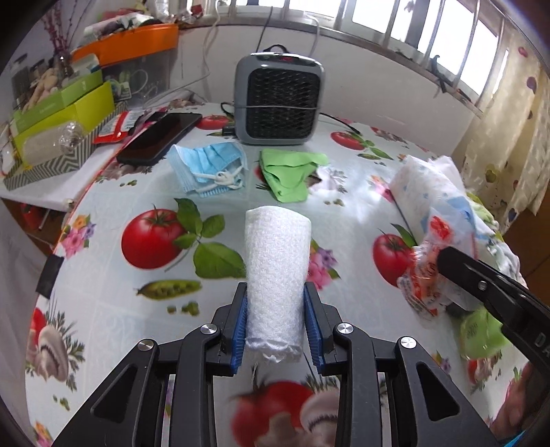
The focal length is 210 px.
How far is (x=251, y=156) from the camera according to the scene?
0.262 metres

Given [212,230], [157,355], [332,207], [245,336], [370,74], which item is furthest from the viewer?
[370,74]

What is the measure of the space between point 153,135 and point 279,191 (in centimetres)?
22.4

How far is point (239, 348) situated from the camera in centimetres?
7.7

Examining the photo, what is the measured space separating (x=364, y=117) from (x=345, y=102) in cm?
7.4

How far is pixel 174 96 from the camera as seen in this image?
1.317 feet

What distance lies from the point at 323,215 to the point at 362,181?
0.341 ft

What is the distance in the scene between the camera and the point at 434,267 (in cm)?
10.4

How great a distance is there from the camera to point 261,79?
201mm

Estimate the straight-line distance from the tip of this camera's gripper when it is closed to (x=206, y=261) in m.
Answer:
0.066

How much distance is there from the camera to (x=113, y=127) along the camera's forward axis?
25.4cm

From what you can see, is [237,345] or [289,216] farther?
[289,216]

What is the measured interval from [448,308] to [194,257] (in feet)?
0.855

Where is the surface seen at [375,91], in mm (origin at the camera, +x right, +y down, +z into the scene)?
(286, -402, 449)

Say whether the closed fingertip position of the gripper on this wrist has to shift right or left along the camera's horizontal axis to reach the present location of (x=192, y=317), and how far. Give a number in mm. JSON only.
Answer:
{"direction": "left", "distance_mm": 59}

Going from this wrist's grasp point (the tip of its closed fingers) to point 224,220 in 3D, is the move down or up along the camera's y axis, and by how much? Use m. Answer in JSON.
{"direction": "up", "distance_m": 0.047}

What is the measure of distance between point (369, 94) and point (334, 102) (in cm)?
10.6

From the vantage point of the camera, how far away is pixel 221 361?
0.065 meters

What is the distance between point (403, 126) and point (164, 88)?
0.726 metres

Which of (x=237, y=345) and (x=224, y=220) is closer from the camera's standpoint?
(x=237, y=345)

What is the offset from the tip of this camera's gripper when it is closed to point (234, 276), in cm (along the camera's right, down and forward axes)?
(-3.1, -0.2, 3.1)

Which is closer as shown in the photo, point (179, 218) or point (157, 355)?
point (157, 355)

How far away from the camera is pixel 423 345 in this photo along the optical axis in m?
0.138

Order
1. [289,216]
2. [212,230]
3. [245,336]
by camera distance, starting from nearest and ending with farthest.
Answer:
[245,336], [289,216], [212,230]

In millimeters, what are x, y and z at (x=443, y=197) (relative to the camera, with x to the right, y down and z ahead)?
(184, -39, 173)

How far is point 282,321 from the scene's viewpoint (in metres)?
0.093

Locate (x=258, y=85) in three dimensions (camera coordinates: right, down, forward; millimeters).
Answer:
(-19, -176, 206)
